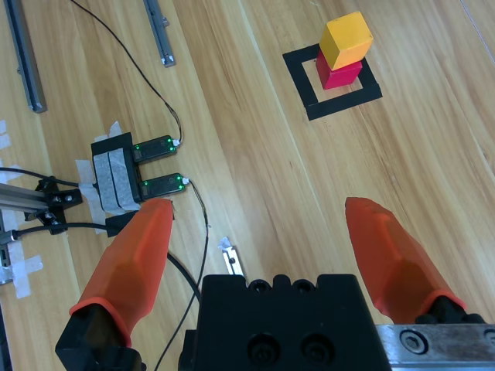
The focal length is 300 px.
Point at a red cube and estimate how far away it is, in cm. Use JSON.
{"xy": [339, 77], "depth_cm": 37.1}
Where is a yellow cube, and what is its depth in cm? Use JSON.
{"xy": [346, 42], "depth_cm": 32.2}
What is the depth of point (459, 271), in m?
0.356
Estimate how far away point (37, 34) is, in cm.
43.1
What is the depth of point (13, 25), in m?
0.419
